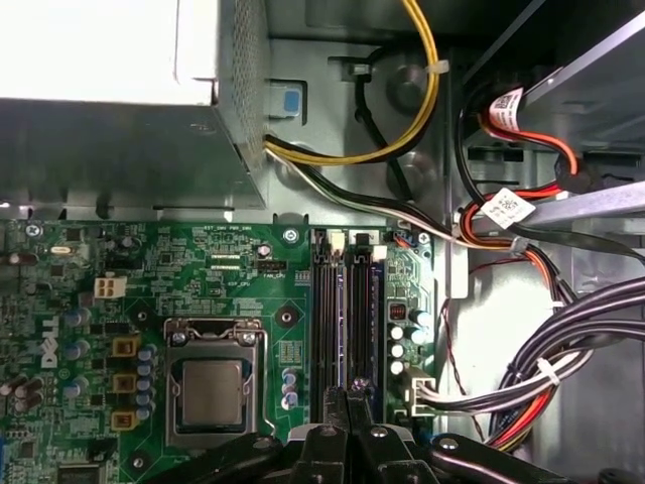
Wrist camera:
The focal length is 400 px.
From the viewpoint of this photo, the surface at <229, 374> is 21 centimetres away.
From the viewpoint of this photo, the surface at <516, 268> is 24 centimetres away.
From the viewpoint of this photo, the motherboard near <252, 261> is 21 centimetres away.
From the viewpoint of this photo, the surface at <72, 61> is 7 centimetres away.
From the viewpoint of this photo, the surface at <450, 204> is 23 centimetres away.
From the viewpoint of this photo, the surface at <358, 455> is 10 centimetres away.
